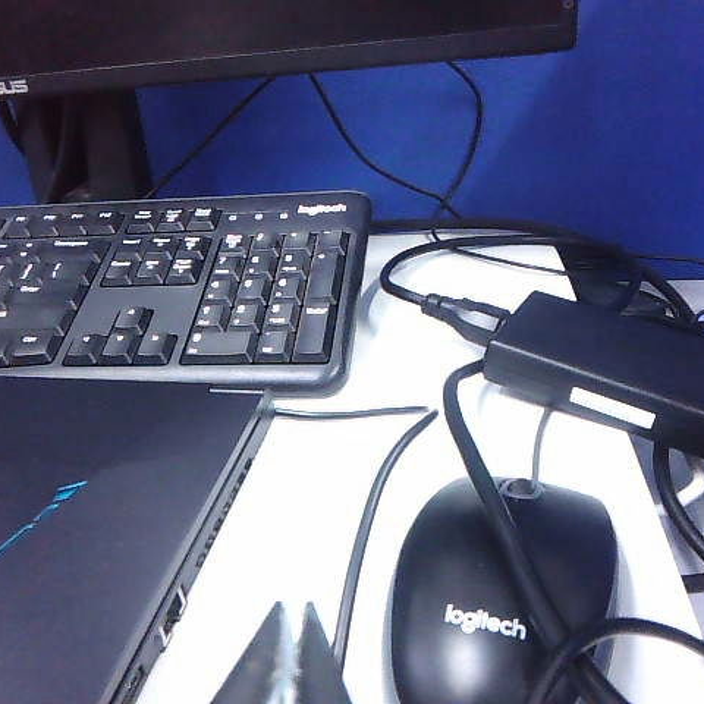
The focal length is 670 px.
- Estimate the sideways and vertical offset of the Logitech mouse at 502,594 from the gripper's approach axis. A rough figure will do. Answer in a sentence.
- Move the gripper 0.05 m to the right and 0.06 m down.
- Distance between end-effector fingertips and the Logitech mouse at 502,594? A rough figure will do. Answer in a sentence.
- That's about 0.09 m.
